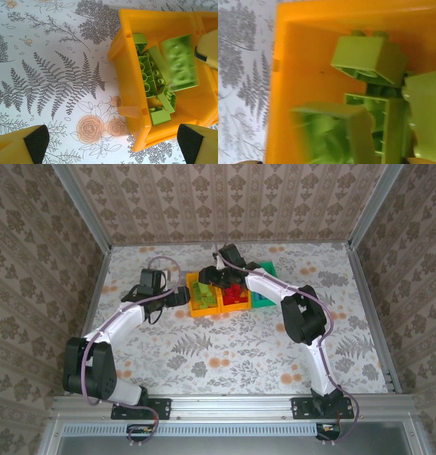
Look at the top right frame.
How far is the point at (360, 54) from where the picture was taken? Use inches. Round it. about 6in
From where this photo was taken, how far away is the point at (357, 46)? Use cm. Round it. about 16cm
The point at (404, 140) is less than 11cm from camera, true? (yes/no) no
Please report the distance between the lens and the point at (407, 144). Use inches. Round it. about 6in
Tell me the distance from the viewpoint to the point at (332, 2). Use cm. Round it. about 13cm
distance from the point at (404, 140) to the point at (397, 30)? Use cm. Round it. about 6cm
